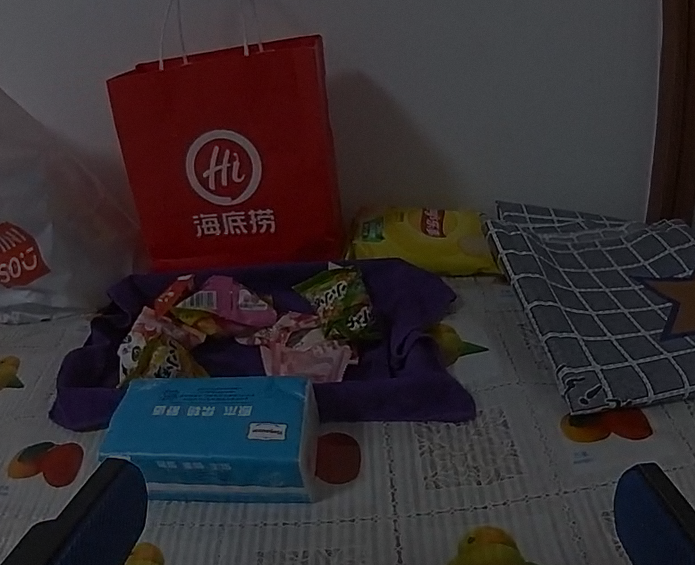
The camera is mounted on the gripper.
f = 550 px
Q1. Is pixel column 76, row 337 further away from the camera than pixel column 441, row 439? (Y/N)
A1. Y

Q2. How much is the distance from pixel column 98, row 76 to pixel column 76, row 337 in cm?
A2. Just about 33.3 cm.

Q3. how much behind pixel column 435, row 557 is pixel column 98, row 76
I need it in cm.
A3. Looks like 30.1 cm.

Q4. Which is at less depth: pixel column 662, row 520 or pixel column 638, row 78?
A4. Should be pixel column 662, row 520.

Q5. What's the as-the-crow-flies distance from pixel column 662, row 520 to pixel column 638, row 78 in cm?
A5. I'd say 72.2 cm.

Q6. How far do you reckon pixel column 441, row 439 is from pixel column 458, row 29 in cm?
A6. Approximately 48.2 cm.

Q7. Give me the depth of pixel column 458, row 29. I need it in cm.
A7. Roughly 61.7 cm.

